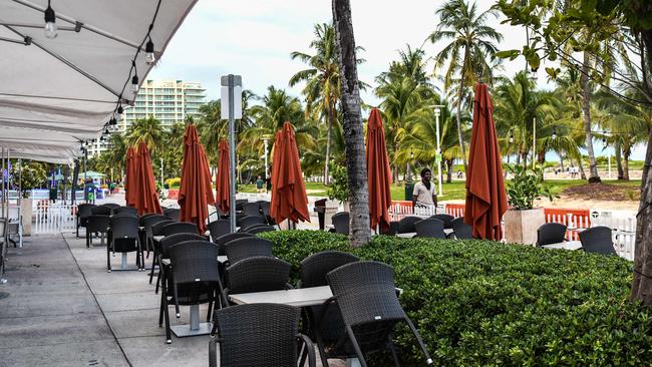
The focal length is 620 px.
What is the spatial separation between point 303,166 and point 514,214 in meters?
51.6

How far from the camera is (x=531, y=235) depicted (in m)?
11.8

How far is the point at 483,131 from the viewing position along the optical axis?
7652 millimetres

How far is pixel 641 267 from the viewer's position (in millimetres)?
3537

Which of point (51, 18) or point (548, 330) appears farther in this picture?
point (51, 18)

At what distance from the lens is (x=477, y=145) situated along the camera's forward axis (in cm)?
758

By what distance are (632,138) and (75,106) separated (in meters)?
52.0

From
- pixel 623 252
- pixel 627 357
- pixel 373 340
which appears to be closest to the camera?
pixel 627 357

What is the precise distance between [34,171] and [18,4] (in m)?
32.9

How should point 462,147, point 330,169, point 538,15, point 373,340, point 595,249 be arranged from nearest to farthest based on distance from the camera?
point 538,15 → point 373,340 → point 595,249 → point 330,169 → point 462,147

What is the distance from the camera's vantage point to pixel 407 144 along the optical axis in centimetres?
4662

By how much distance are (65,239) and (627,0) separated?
1797 centimetres

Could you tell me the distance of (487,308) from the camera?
4.38m

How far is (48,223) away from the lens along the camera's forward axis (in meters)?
19.9

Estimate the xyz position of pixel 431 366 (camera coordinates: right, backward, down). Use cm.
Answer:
(75, -439, 129)

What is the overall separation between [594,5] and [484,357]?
86.4 inches

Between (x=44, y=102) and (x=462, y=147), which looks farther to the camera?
(x=462, y=147)

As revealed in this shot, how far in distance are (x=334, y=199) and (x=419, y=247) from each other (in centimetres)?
973

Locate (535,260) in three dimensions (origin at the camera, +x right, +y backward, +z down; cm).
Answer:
(199, -592, 73)

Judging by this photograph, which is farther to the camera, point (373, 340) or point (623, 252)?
point (623, 252)

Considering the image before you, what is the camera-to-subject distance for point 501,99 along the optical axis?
161ft

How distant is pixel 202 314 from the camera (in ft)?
26.5

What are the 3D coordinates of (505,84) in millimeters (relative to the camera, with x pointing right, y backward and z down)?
(14228, -49344, -7851)
